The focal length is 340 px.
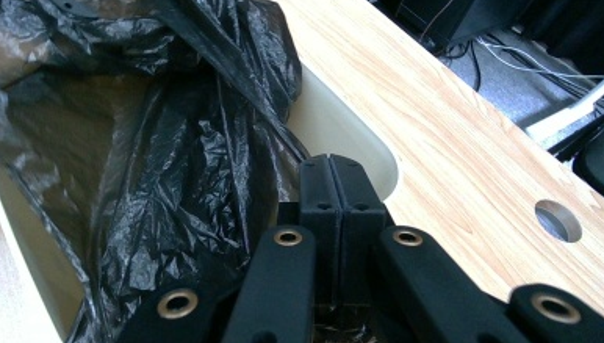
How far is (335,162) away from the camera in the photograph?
0.113 meters

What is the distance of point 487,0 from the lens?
1.478m

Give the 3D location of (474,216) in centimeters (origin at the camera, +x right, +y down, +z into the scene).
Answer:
(17.3, 4.5, 34.3)

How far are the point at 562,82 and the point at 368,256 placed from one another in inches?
83.07

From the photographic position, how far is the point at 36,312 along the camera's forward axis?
0.222m

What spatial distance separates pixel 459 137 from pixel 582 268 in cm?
17.5

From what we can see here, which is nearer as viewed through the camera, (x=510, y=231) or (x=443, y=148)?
(x=510, y=231)

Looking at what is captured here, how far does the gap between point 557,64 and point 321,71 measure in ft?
6.331

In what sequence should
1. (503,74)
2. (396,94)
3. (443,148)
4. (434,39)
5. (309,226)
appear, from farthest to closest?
(503,74) > (434,39) > (396,94) > (443,148) > (309,226)

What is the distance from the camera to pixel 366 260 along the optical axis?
3.18 inches

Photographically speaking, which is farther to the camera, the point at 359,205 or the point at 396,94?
the point at 396,94

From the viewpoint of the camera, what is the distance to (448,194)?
1.157 ft

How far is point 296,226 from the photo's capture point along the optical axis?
0.076 m

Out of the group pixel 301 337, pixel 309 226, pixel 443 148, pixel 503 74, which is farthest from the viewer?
pixel 503 74

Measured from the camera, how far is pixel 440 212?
1.109 ft

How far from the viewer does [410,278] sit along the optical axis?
6.1cm

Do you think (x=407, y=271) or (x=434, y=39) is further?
(x=434, y=39)

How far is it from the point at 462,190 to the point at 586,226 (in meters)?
0.138

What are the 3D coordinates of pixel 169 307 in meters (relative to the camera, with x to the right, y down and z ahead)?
(-0.023, 0.023, 0.058)

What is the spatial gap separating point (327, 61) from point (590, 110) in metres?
1.707

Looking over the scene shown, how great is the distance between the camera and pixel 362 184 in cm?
9.3

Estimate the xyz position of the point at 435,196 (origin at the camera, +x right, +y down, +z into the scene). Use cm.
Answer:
(13.6, 2.5, 34.8)
